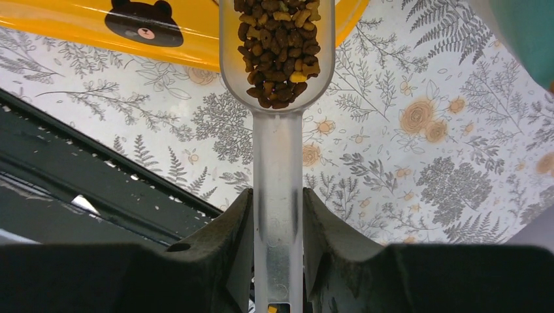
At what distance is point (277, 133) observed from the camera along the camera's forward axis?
12.5 cm

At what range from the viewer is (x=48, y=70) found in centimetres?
23.0

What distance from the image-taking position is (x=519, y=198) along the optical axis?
466 millimetres

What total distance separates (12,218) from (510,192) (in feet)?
2.169

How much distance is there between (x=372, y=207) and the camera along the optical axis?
39.2cm

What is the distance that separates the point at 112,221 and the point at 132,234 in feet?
0.087

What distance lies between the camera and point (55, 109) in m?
0.244

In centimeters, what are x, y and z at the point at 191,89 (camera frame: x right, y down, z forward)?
(-8.2, -6.6, 26.4)

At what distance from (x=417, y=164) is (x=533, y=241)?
0.339m

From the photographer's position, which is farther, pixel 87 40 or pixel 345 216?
pixel 345 216

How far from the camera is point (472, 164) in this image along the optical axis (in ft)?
1.317

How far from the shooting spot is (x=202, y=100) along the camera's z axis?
10.67 inches

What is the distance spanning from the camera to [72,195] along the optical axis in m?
0.280

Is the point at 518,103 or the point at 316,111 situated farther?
the point at 518,103

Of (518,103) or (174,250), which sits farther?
(518,103)

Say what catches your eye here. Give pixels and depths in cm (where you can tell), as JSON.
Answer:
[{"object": "black rail", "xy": [78, 163], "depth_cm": 26.9}, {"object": "clear plastic scoop", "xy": [277, 98]}]

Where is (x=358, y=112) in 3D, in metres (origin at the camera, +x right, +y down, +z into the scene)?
(0.089, -0.053, 0.318)

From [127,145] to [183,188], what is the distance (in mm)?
72
